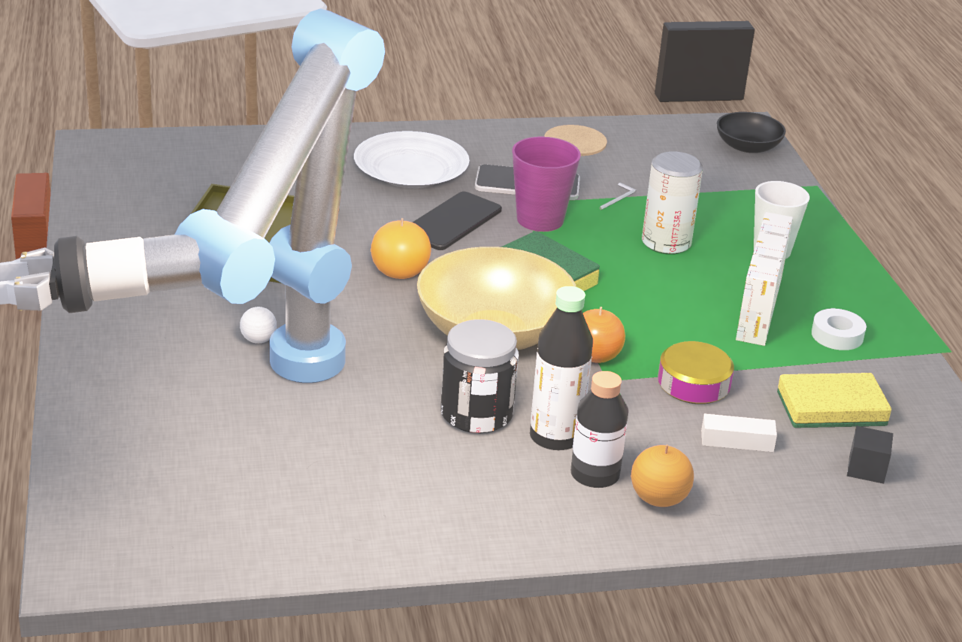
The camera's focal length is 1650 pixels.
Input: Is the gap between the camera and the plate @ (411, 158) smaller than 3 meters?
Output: Yes.
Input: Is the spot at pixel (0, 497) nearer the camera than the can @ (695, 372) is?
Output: No.
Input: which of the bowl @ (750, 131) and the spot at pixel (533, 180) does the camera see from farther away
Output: bowl @ (750, 131)
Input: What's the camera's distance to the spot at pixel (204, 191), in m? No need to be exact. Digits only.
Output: 2.2
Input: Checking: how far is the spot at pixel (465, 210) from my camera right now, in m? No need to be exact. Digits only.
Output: 2.2
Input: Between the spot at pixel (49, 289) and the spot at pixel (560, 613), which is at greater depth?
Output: spot at pixel (560, 613)
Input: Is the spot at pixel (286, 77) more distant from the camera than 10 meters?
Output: No.
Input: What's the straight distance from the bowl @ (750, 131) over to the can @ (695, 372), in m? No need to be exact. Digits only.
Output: 0.7
